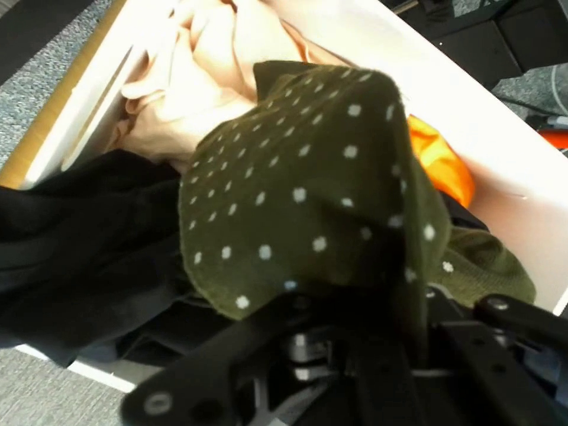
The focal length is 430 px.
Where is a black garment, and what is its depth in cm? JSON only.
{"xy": [50, 258], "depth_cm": 24.2}
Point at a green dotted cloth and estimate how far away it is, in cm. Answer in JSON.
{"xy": [313, 210], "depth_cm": 12.0}
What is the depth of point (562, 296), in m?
0.343
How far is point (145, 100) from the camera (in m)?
0.305
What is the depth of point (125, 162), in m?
0.299
